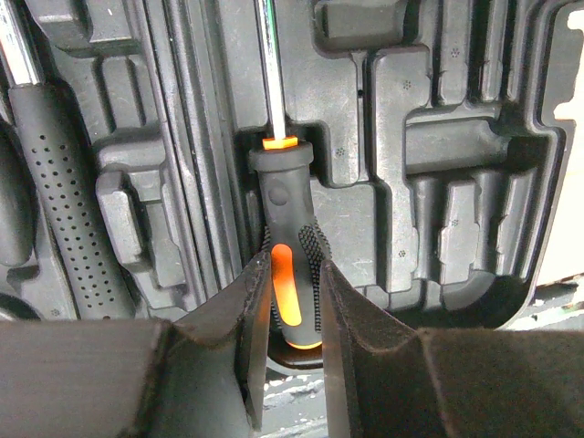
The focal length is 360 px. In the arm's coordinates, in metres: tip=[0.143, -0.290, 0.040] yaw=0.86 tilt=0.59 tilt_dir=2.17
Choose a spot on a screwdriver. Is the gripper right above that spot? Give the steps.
Screwdriver: at (298, 246)
Spot straight below the gripper: (295, 266)
Error right in the picture ~ 0.001 m
Error up in the picture ~ 0.009 m
Picture right, in the arm's axes = (cos(yaw), sin(yaw)) = (cos(0.86), sin(0.86)) = (0.652, 0.758)
Picture up, in the arm's axes = (-sin(yaw), cos(yaw)) = (-0.758, 0.652)
Move = error right * picture right + error up * picture up = 0.001 * (0.652, 0.758) + 0.009 * (-0.758, 0.652) = (-0.006, 0.007) m
New position = tip + move = (0.143, -0.290) + (-0.006, 0.007) = (0.137, -0.283) m
Distance to move = sqrt((-0.006)**2 + 0.007**2) = 0.009 m
Lined up (within 0.02 m)? 0.009 < 0.02, so yes
